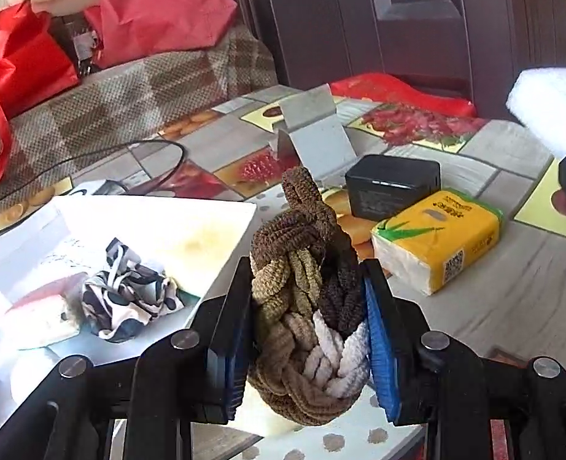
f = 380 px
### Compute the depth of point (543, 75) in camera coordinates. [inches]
The depth is 4.7 in.

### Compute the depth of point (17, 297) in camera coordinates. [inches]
The depth is 11.0 in.

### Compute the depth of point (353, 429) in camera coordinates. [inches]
The depth is 5.9 in.

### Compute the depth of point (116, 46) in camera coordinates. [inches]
The depth is 24.0 in.

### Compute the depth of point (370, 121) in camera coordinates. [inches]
The depth is 16.5 in.

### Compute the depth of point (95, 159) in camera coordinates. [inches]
The depth is 24.9 in.

